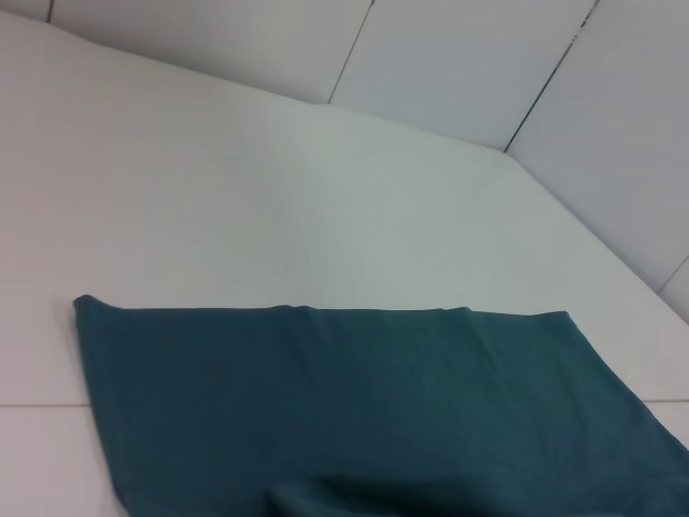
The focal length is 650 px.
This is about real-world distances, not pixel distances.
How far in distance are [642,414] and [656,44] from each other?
611 mm

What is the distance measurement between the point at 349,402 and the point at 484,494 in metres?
0.11

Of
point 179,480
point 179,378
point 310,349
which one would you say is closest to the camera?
point 179,480

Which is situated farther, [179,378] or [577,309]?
[577,309]

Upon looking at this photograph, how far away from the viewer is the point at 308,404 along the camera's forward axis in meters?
0.46

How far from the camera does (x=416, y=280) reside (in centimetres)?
67.0

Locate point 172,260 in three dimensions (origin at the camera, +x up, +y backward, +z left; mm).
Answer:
(2, -527, 132)

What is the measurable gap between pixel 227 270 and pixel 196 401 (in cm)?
15.3

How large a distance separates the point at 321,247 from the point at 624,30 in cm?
68.8

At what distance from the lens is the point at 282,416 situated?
0.44 m

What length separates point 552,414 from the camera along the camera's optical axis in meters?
0.57

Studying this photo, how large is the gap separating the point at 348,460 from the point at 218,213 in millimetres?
280

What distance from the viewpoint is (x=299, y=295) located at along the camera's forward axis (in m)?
0.56

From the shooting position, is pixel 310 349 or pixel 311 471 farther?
pixel 310 349

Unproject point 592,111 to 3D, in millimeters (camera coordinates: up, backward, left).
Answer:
(243, -1062, -409)

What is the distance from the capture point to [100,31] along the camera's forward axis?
31.97 inches

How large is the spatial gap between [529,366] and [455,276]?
14.0cm

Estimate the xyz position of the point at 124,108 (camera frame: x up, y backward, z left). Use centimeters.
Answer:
(16.5, -70.6, 22.8)

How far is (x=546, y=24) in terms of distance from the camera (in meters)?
1.06

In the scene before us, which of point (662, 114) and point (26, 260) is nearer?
point (26, 260)

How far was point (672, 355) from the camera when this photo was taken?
31.10 inches

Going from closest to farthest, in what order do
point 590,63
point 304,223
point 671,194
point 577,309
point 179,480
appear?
point 179,480 → point 304,223 → point 577,309 → point 671,194 → point 590,63

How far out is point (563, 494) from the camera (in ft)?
1.61
